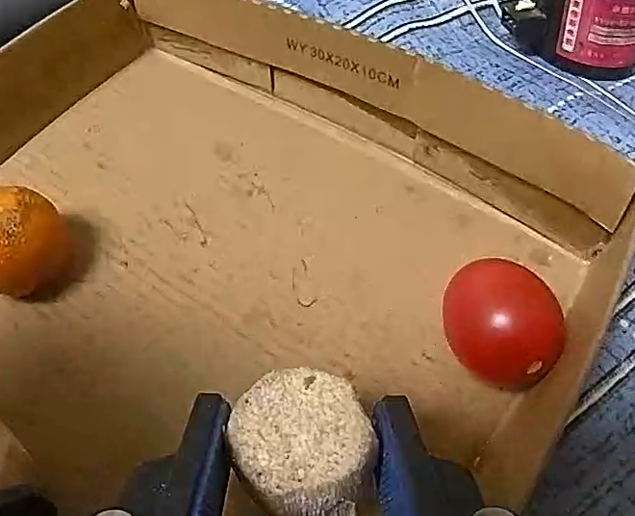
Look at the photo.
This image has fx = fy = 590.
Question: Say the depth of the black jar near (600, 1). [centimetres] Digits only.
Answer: 19.6

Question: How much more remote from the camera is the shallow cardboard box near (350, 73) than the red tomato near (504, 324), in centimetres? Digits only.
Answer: 5.0

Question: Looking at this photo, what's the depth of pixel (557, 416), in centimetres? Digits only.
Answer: 10.8

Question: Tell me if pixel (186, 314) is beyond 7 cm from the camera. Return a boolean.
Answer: True

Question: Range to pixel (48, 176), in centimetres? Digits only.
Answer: 19.3

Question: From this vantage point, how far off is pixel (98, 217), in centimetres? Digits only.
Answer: 18.0

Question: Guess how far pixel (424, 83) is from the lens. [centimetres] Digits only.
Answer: 16.5

